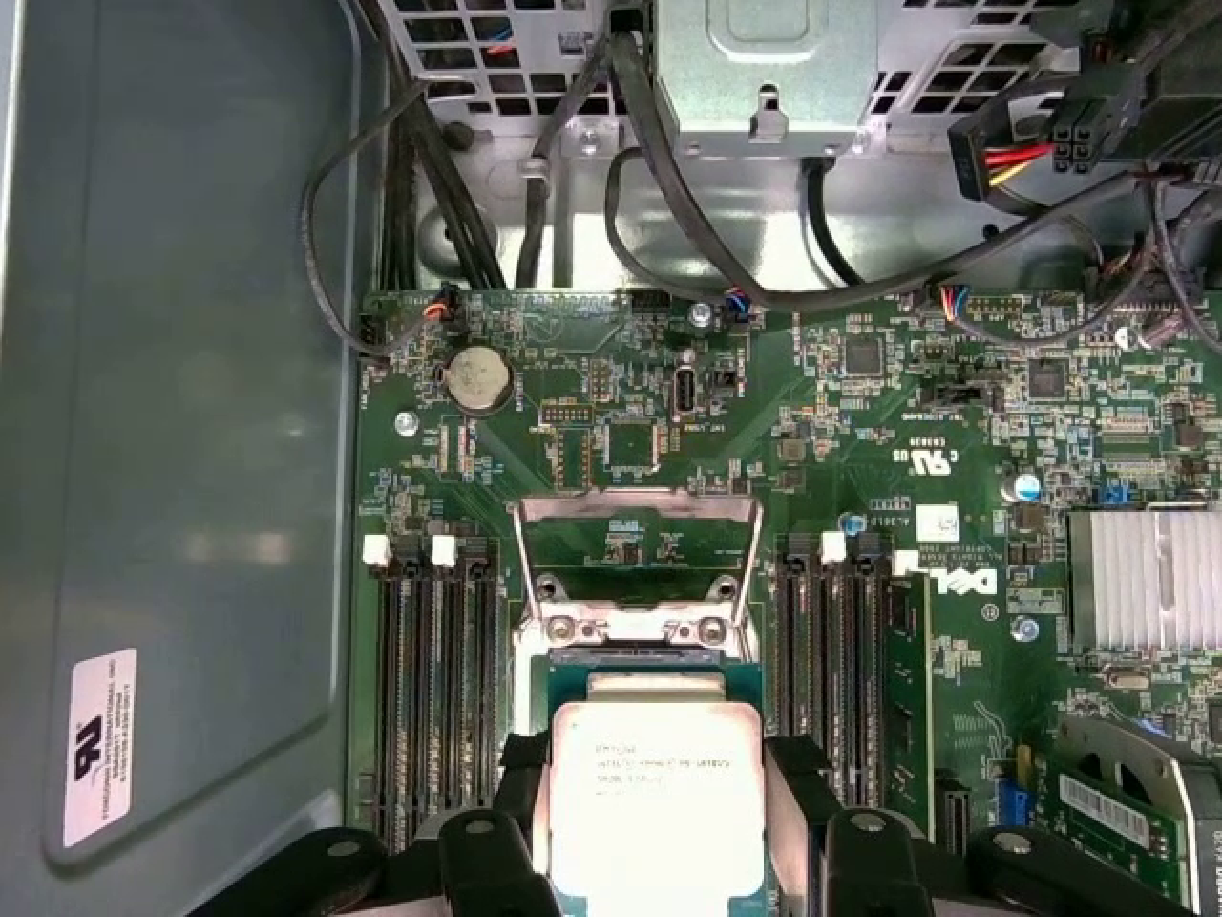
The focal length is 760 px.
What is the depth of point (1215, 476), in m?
0.234
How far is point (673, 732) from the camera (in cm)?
14.8
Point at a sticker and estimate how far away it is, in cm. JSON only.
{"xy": [104, 682], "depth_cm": 13.0}
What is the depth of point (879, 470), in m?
0.238
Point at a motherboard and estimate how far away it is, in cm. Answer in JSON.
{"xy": [884, 501], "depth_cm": 23.8}
